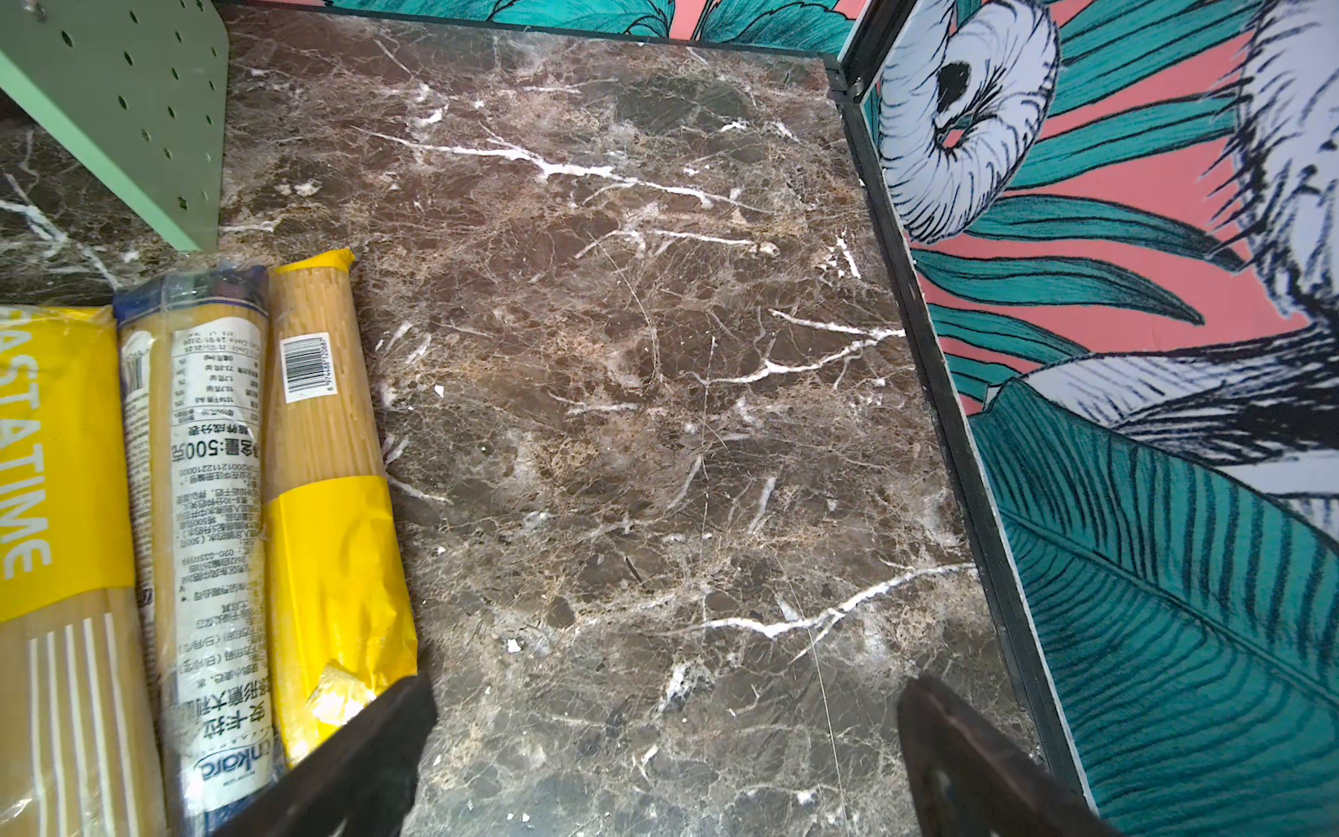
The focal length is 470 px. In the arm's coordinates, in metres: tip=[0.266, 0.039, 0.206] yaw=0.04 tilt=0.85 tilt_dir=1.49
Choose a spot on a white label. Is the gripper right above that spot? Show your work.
White label: at (216, 350)
Where the gripper would land: (614, 654)
Gap right in the picture ≈ -0.209 m
Gap up in the picture ≈ 0.138 m
Picture right, in the arm's axes = (cos(yaw), sin(yaw)) = (cos(0.04), sin(0.04)) = (0.999, 0.040)
Picture up, in the arm's axes = (-sin(yaw), cos(yaw)) = (-0.040, 0.999)
Move = gap right · picture right + gap up · picture up = -0.209 · (0.999, 0.040) + 0.138 · (-0.040, 0.999) = (-0.214, 0.130) m
New position = tip + move = (0.266, 0.039) + (-0.214, 0.130) = (0.052, 0.169) m
Distance to move = √((-0.214)² + 0.130²) = 0.250 m
Lined up (within 0.02 m)? 0.250 ≥ 0.02, so no
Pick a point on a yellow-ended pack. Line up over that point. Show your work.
Yellow-ended pack: at (341, 620)
Where the gripper would land: (614, 654)
Gap right in the picture ≈ -0.134 m
Gap up in the picture ≈ 0.017 m
Picture right, in the arm's axes = (cos(yaw), sin(yaw)) = (cos(0.04), sin(0.04)) = (0.999, 0.040)
Picture up, in the arm's axes = (-sin(yaw), cos(yaw)) = (-0.040, 0.999)
Move = gap right · picture right + gap up · picture up = -0.134 · (0.999, 0.040) + 0.017 · (-0.040, 0.999) = (-0.135, 0.012) m
New position = tip + move = (0.266, 0.039) + (-0.135, 0.012) = (0.131, 0.051) m
Distance to move = √((-0.135)² + 0.012²) = 0.136 m
Already lined up (within 0.02 m)? 0.136 ≥ 0.02, so no
